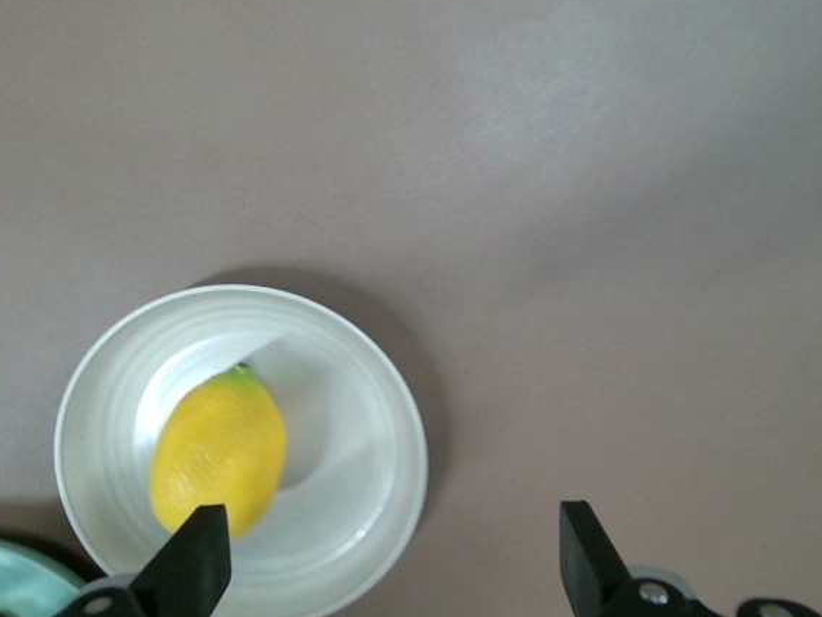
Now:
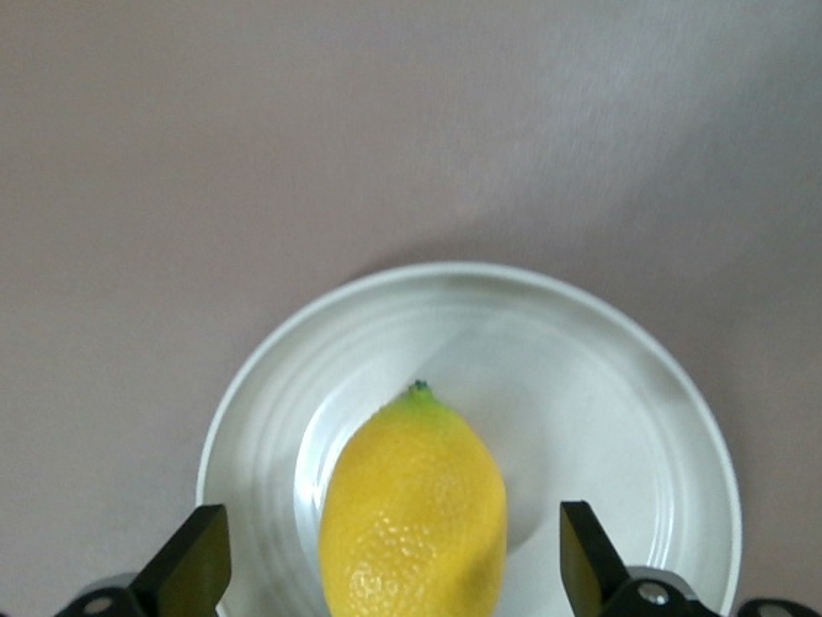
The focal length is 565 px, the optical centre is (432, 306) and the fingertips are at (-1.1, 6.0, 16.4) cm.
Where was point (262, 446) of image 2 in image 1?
[119, 380]
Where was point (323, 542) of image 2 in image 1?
[155, 459]
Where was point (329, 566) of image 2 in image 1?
[157, 475]
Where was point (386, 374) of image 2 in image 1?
[221, 349]
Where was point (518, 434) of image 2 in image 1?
[304, 408]
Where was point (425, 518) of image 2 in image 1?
[230, 453]
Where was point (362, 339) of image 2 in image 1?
[210, 321]
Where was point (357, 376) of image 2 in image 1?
[201, 345]
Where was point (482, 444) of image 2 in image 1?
[277, 411]
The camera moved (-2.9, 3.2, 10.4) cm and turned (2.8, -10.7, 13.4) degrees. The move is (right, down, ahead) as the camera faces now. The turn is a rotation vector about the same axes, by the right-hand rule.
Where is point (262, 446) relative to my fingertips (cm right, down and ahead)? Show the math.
In image 1: (119, 380)
Lens distortion: small, but there's too little parallax to triangulate reliably
Depth by eye ≈ 22.8 cm
Right of the camera = (x - centre x) · depth / focal length = (262 - 432) · 22.8 / 565 = -6.9 cm
Down from the camera = (y - centre y) · depth / focal length = (446 - 306) · 22.8 / 565 = 5.6 cm
Offset = (right, down, depth) - fingertips = (-6.9, 5.6, 22.8) - (-1.1, 6.0, 16.4) = (-5.8, -0.4, 6.4) cm
Between the fingers? no
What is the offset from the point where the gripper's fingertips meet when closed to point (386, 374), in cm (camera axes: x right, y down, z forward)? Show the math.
In image 1: (221, 349)
Lens distortion: small
Without the rotation = (221, 349) rotated by (-2.8, 10.7, -13.4) degrees = (351, 408)
Shift in x = 351 - 386 = -35 px
Pixels from centre = 351 - 432 = -81 px
Depth = (focal length · move right - pixels from centre · move ahead) / shift = (565 · (-2.9) - (-81) · 10.4) / (-35) = (-1638.5 - (-842.4)) / (-35) = -796.1 / (-35) = 22.7 cm
Right of the camera = (x - centre x) · depth / focal length = (386 - 432) · 22.7 / 565 = -1.8 cm
Down from the camera = (y - centre y) · depth / focal length = (374 - 306) · 22.7 / 565 = 2.7 cm
Offset = (right, down, depth) - fingertips = (-1.8, 2.7, 22.7) - (-1.1, 6.0, 16.4) = (-0.7, -3.3, 6.3) cm
Between the fingers? no
